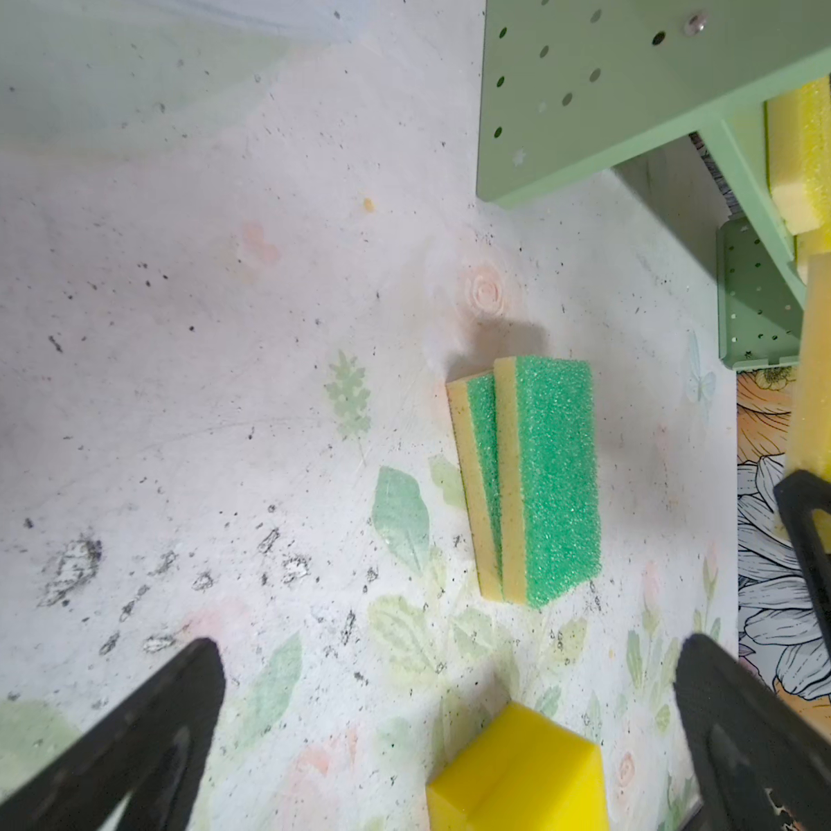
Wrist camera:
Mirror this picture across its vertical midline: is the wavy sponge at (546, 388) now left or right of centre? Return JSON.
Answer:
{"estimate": "left"}
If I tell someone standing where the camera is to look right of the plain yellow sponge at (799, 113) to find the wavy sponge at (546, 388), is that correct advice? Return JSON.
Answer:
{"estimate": "no"}
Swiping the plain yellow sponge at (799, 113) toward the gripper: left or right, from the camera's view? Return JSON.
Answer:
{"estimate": "left"}
